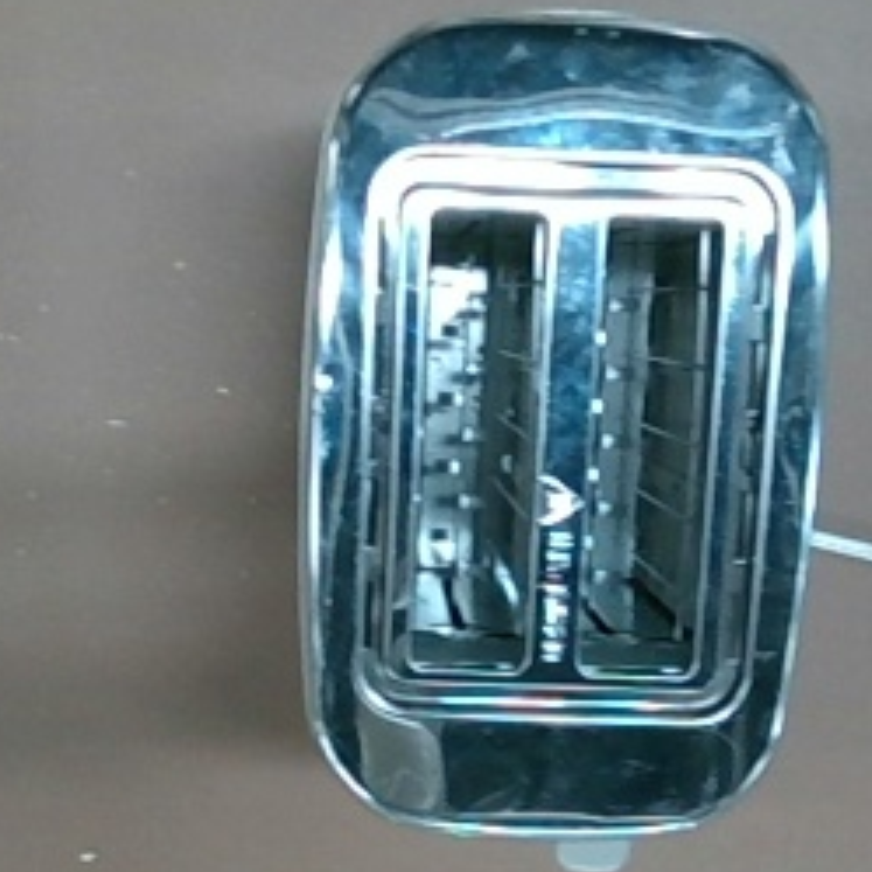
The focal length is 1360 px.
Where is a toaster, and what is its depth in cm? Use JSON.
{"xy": [562, 471], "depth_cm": 40.7}
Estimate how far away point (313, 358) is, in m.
0.40
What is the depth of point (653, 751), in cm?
41.6
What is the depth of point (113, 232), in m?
0.56
